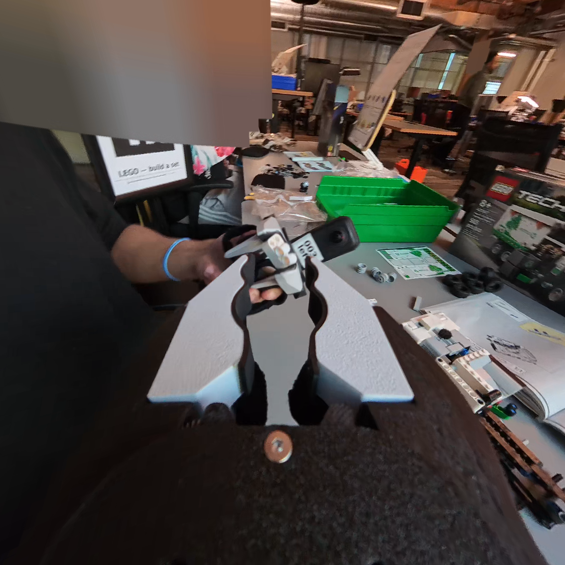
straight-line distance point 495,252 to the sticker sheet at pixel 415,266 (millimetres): 158
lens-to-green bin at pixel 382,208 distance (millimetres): 530
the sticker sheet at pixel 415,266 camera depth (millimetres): 527
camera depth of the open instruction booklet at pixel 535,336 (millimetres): 373
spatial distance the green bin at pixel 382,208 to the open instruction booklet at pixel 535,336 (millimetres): 343
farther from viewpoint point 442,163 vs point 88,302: point 442,163
